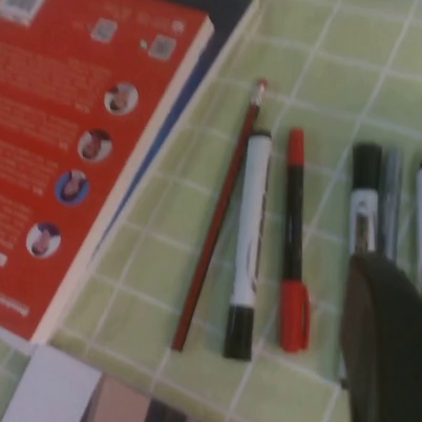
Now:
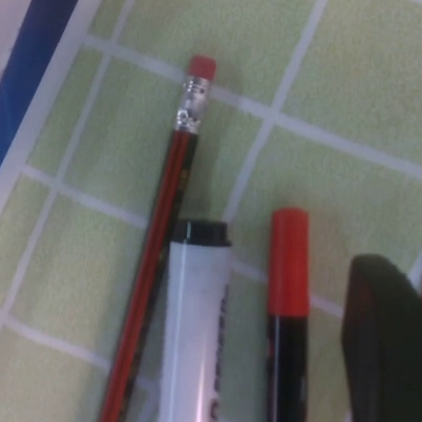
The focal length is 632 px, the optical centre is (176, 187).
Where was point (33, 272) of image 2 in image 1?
[187, 163]
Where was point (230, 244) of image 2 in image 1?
[272, 139]
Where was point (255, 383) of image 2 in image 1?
[281, 197]
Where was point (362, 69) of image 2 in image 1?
[324, 83]
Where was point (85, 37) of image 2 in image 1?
[215, 76]
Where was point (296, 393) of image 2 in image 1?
[297, 191]
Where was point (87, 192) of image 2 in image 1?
[213, 131]
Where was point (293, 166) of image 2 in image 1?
[297, 117]
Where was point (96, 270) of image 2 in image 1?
[215, 160]
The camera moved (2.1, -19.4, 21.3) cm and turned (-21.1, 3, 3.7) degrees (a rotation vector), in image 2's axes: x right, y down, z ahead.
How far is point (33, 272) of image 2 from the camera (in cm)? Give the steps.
Match in image 1: (187, 163)
Lens distortion: small
With the camera's turn undone = (187, 163) rotated by (21.1, -3, -3.7) degrees = (143, -84)
Parallax in y = -84 - 272 = -356 px
Pixels from centre = -84 - 187 = -271 px
Depth = (focal length · move down - pixels from centre · move ahead) / parallax = (632 · (-19.4) - (-271) · 21.3) / (-356) = (-12260.8 - (-5772.3)) / (-356) = -6488.5 / (-356) = 18.2 cm
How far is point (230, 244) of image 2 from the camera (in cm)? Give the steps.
Match in image 1: (272, 139)
Lens distortion: small
With the camera's turn undone = (272, 139) rotated by (21.1, -3, -3.7) degrees = (235, -118)
Parallax in y = -118 - 244 = -362 px
Pixels from centre = -118 - 187 = -305 px
Depth = (focal length · move down - pixels from centre · move ahead) / parallax = (632 · (-19.4) - (-305) · 21.3) / (-362) = (-12260.8 - (-6496.5)) / (-362) = -5764.3 / (-362) = 15.9 cm
